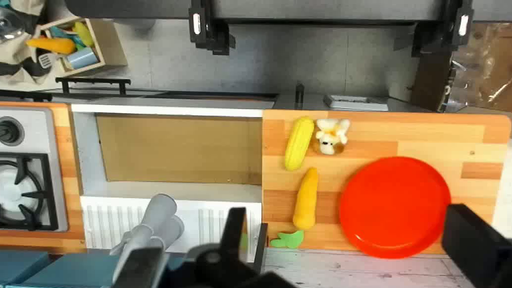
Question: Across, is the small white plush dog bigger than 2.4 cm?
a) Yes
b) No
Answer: a)

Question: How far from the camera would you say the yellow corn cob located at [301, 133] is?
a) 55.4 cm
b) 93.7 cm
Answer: a)

